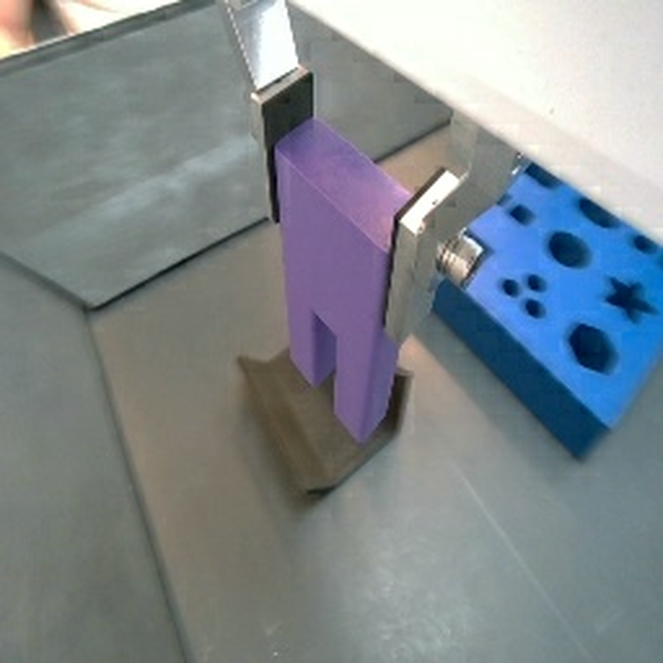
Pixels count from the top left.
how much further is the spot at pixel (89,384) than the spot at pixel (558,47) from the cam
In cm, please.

32.4

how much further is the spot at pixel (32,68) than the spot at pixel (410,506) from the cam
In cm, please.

7.9

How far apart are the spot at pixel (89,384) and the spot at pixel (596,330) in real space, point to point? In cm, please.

48.2

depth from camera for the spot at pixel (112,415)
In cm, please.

39.0

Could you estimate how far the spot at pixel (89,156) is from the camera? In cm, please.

44.4

